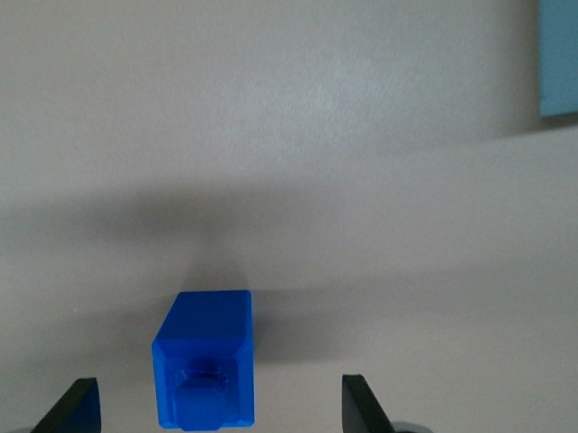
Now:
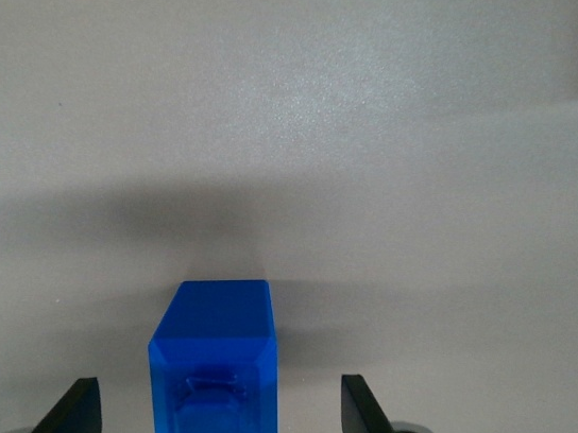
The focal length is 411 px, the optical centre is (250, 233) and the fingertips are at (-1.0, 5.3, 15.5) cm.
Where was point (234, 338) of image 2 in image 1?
[218, 338]
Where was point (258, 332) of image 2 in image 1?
[238, 333]
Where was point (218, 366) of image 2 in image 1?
[206, 360]
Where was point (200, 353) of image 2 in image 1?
[192, 351]
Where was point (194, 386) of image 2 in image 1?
[187, 376]
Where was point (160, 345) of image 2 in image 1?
[161, 344]
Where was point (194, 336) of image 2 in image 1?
[188, 338]
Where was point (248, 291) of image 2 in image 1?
[233, 298]
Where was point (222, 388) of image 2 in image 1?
[209, 377]
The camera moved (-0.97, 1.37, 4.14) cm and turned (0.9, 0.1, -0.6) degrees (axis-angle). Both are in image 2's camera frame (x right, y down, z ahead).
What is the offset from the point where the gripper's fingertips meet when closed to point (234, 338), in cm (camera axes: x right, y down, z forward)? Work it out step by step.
In image 1: (218, 338)
Lens distortion: small
Corrected for the turn = (218, 338) rotated by (-0.9, -0.1, 0.6) degrees = (216, 345)
Parallax in x = 216 − 234 = -18 px
Pixels from centre = 216 − 250 = -34 px
Depth = (focal length × move right − pixels from centre × move ahead) ÷ parallax = (411 × (-0.97) − (-34) × 4.14) ÷ (-18) = (-398.67 − (-140.76)) ÷ (-18) = -257.91 ÷ (-18) = 14.3 cm
Right of the camera = (x − centre x) × depth ÷ focal length = (234 − 250) × 14.3 ÷ 411 = -0.6 cm
Down from the camera = (y − centre y) × depth ÷ focal length = (338 − 233) × 14.3 ÷ 411 = 3.7 cm
From the fingertips = (right, down, depth) − fingertips = (-0.6, 3.7, 14.3) − (-1.0, 5.3, 15.5) = (0.4, -1.6, -1.2) cm
Is that point where the fingertips would close? maybe
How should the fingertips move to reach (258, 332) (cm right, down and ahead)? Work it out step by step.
In image 1: (238, 333)
Lens distortion: small
Corrected for the turn = (238, 333) rotated by (-0.9, -0.1, 0.6) degrees = (236, 340)
Parallax in x = 236 − 258 = -22 px
Pixels from centre = 236 − 250 = -14 px
Depth = (focal length × move right − pixels from centre × move ahead) ÷ parallax = (411 × (-0.97) − (-14) × 4.14) ÷ (-22) = (-398.67 − (-57.96)) ÷ (-22) = -340.71 ÷ (-22) = 15.5 cm
Right of the camera = (x − centre x) × depth ÷ focal length = (258 − 250) × 15.5 ÷ 411 = 0.3 cm
Down from the camera = (y − centre y) × depth ÷ focal length = (332 − 233) × 15.5 ÷ 411 = 3.7 cm
From the fingertips = (right, down, depth) − fingertips = (0.3, 3.7, 15.5) − (-1.0, 5.3, 15.5) = (1.3, -1.6, 0.0) cm
Is that point where the fingertips would close? maybe
